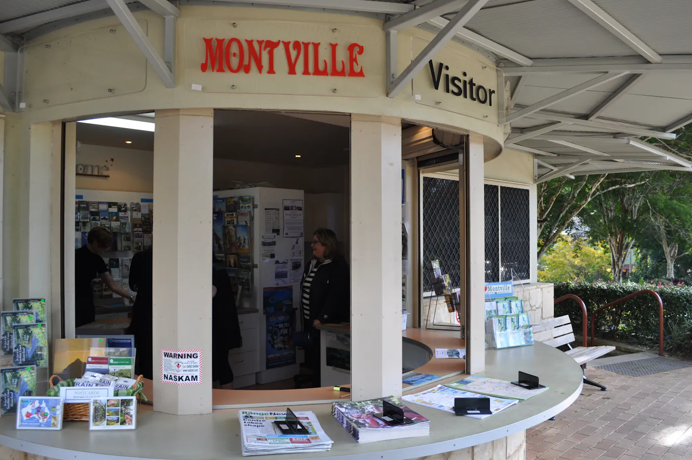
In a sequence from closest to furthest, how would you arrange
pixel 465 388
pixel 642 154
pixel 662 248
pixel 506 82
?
pixel 465 388, pixel 506 82, pixel 642 154, pixel 662 248

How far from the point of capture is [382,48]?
3017 mm

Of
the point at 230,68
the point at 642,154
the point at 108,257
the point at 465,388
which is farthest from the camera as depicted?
the point at 642,154

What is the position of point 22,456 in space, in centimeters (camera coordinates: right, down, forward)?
(-173, 122, 297)

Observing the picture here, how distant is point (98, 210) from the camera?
6.17 meters

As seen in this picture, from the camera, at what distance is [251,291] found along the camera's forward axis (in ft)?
20.9

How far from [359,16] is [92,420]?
2.47m

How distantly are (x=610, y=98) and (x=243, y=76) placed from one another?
363 cm

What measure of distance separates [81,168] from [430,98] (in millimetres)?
4429

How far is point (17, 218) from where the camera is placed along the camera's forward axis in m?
3.23

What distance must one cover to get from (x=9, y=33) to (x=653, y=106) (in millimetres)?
5300

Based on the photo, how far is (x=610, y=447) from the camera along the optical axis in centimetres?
488

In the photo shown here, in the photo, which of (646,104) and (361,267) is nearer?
(361,267)

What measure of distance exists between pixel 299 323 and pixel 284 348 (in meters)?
0.35

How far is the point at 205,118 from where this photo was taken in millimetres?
2872

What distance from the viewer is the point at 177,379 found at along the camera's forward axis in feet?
9.35

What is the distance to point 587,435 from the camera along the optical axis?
5212mm

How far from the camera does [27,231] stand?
10.4 feet

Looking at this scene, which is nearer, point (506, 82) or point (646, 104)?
point (506, 82)

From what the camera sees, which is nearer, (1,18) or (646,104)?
(1,18)

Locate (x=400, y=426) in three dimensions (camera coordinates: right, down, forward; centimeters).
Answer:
(26, 93, 262)

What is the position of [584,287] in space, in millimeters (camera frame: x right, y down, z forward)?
(4960, 1190, 11445)

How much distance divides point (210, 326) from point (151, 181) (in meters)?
4.22
